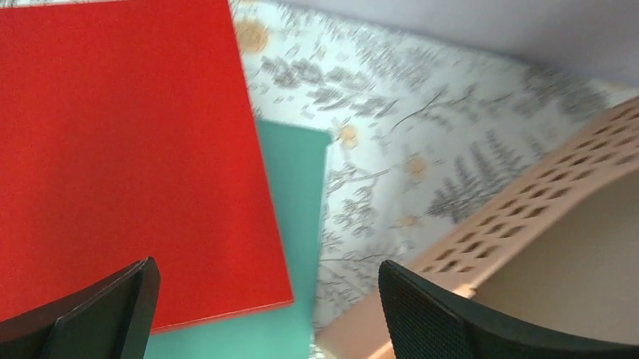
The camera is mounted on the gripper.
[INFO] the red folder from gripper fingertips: 16.5 cm.
